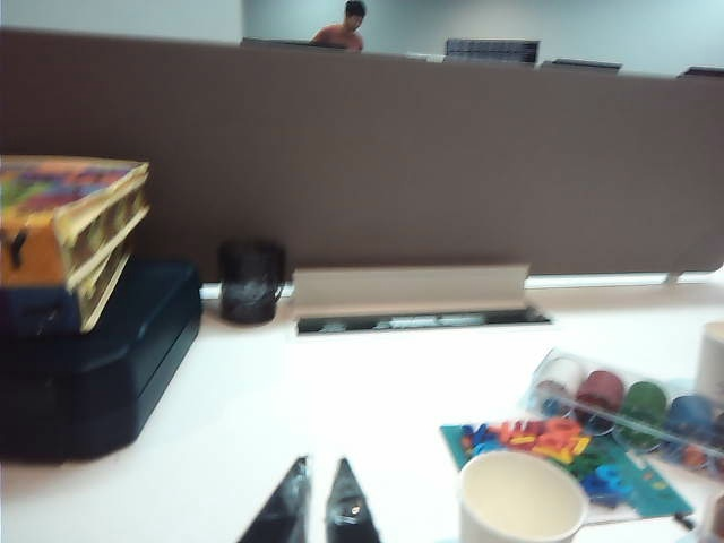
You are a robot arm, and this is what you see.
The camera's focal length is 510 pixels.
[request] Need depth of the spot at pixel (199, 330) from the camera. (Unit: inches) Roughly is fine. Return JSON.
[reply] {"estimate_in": 26}
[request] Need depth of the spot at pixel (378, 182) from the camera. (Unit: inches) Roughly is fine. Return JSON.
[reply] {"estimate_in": 29}
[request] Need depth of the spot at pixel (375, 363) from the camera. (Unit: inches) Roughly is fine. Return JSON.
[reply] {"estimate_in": 24}
